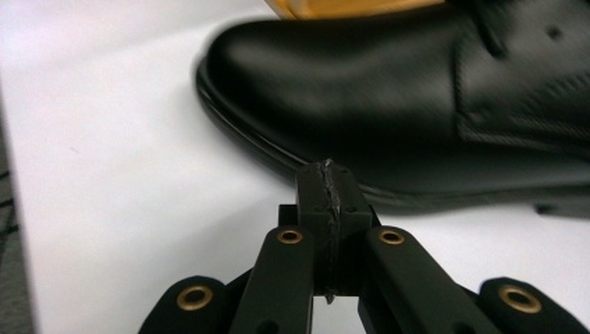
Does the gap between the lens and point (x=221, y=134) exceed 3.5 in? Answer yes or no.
Yes.
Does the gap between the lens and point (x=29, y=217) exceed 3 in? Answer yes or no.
Yes.
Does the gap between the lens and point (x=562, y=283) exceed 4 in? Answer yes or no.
Yes.
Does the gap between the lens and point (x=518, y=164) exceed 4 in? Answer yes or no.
Yes.
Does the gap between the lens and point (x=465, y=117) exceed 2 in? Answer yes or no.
Yes.
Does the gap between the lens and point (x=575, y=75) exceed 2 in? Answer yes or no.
Yes.
